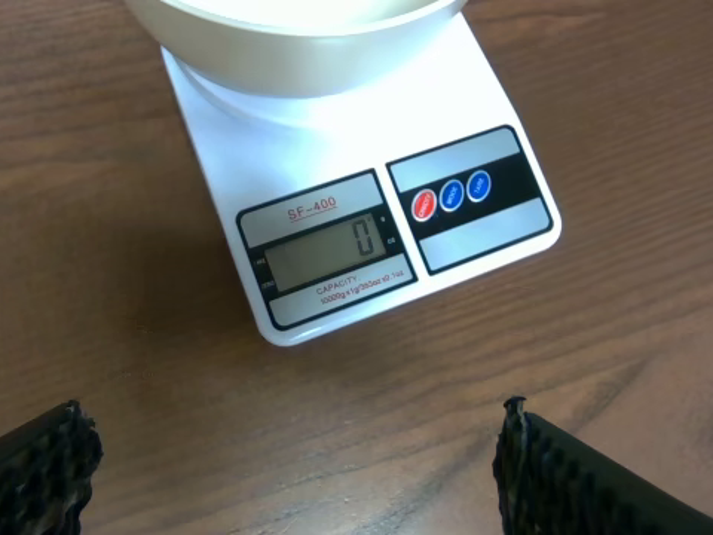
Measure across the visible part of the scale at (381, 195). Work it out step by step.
Physical span ≈ 15.0 cm
Edges: (215, 203), (507, 98)
Span in the image = √((507 - 215)² + (203 - 98)²) = 310 px
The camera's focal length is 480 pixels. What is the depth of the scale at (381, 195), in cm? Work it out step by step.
Distance = focal length × physical span / span in the image = 480 × 15.0 / 310 = 23.2 cm
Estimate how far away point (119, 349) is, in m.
0.215
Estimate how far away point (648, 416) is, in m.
0.221
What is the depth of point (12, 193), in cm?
23.0
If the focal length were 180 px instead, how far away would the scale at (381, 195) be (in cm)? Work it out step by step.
Distance = focal length × physical span / span in the image = 180 × 15.0 / 310 = 8.7 cm
